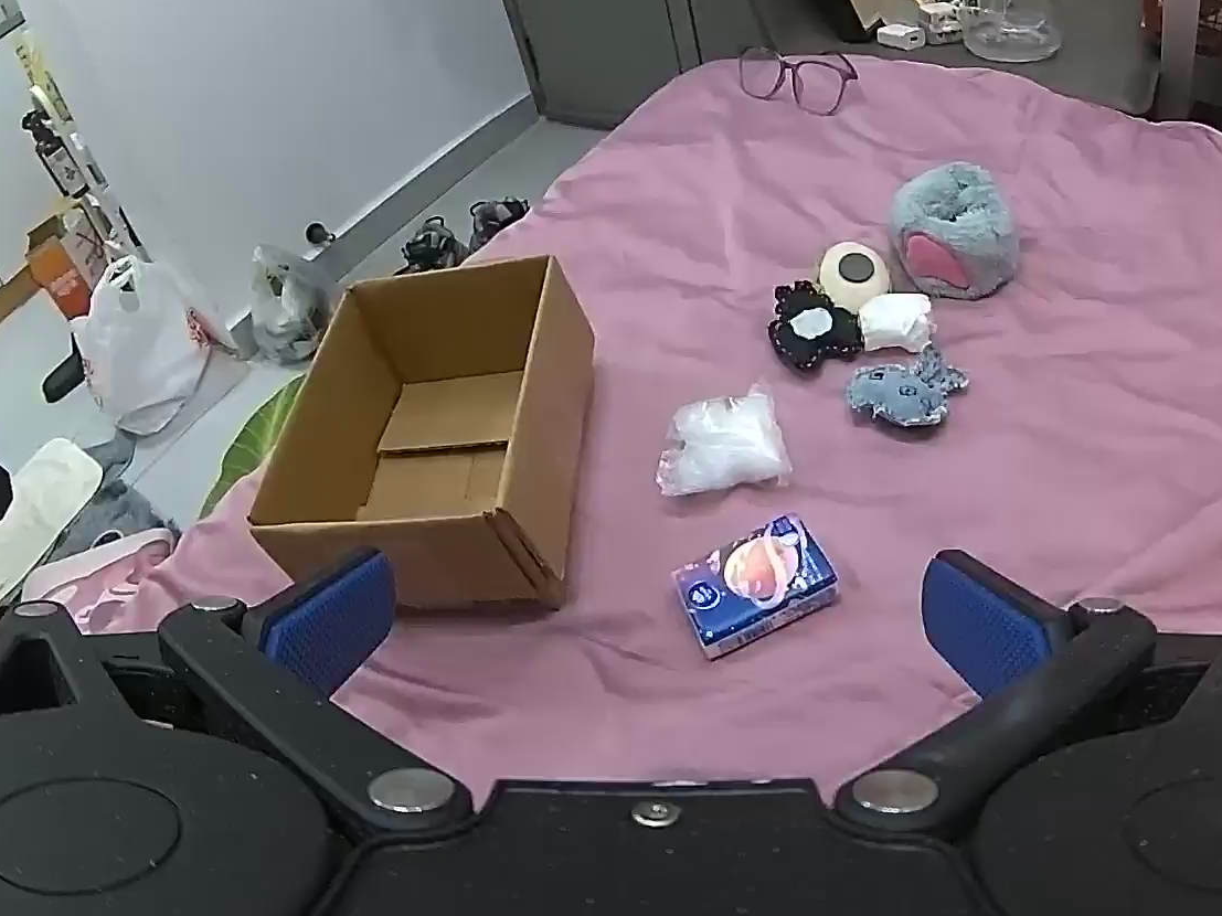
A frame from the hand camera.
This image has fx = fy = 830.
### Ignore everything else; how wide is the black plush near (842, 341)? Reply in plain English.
Around 5.5 cm across.

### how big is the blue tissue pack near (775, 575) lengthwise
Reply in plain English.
I'd guess 7.2 cm.

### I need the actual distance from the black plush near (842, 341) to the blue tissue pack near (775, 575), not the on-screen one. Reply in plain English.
Somewhere around 18.0 cm.

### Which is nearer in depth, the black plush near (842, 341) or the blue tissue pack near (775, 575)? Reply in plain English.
Pretty sure it's the blue tissue pack.

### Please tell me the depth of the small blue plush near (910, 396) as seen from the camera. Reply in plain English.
It's about 44.9 cm away.

